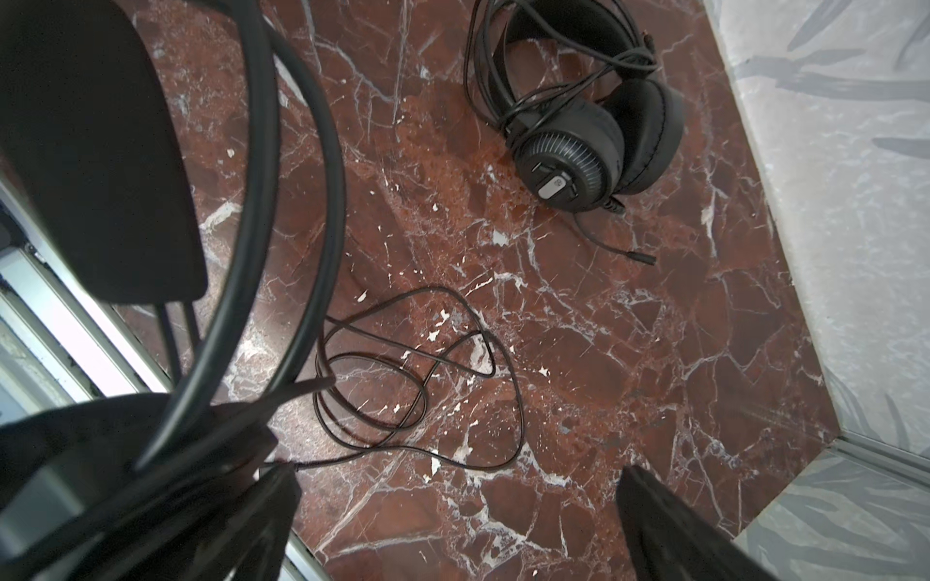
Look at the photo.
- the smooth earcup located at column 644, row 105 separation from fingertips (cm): 33.5
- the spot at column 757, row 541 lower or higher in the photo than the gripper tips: lower
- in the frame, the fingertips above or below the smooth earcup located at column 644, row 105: below
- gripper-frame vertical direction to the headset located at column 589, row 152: up
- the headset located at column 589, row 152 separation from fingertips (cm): 26.8
